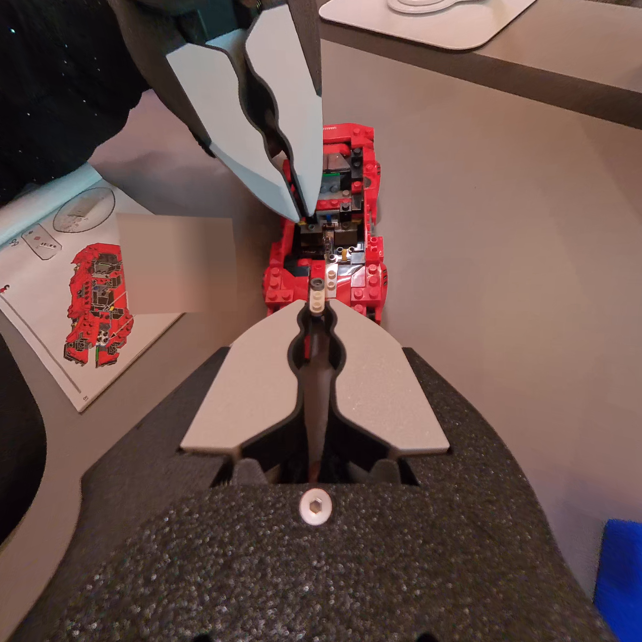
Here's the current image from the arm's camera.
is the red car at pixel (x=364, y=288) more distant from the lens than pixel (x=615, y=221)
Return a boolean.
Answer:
false
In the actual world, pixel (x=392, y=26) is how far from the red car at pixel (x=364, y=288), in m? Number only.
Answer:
0.363
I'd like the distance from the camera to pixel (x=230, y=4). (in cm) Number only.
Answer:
12.8
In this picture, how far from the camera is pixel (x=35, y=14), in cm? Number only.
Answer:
15.8
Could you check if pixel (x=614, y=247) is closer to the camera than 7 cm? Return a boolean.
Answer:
false
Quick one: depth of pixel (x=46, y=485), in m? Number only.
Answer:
0.145
